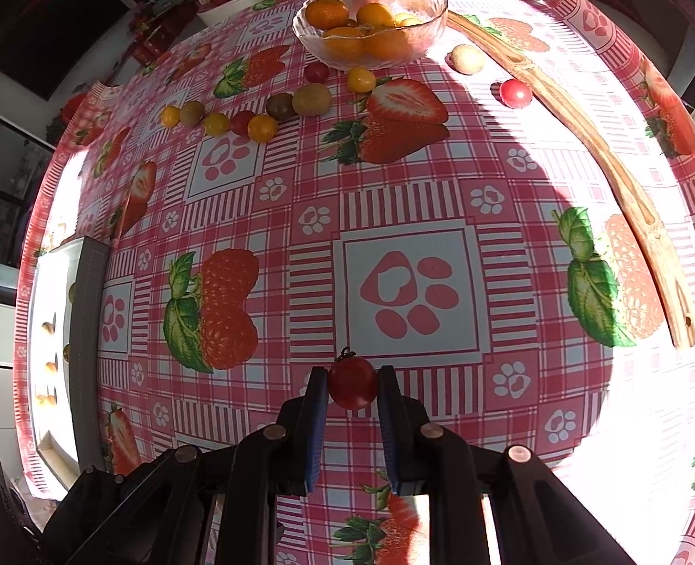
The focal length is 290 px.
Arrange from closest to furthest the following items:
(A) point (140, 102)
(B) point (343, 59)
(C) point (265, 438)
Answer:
(C) point (265, 438) → (B) point (343, 59) → (A) point (140, 102)

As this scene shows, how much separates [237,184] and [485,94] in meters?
0.185

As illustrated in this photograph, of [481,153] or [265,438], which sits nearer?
[265,438]

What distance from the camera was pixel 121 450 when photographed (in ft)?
0.562

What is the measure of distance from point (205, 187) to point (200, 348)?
119 millimetres

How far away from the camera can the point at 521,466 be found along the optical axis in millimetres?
56

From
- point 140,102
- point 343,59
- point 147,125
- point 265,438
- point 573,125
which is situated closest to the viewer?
point 265,438

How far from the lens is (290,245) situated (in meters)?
0.164

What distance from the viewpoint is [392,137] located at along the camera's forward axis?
165 millimetres

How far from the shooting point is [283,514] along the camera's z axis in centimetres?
12.9

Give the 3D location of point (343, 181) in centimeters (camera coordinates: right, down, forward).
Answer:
(-0.2, -5.9, 16.5)

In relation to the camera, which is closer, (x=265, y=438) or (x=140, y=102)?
(x=265, y=438)

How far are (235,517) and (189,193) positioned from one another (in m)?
0.223

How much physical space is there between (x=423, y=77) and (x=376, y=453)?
0.244 meters

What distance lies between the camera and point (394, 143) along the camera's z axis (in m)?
0.163

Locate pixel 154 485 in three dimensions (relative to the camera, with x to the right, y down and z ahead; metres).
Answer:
(-0.049, 0.050, 0.049)

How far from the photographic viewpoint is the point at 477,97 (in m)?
0.158

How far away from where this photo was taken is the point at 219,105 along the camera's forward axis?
226 mm

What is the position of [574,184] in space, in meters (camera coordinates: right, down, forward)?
(0.133, -0.061, 0.128)

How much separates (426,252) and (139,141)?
0.355m

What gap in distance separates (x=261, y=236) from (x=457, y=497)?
0.535 ft

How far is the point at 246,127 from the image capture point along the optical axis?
0.188 meters

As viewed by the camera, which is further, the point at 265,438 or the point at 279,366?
the point at 279,366
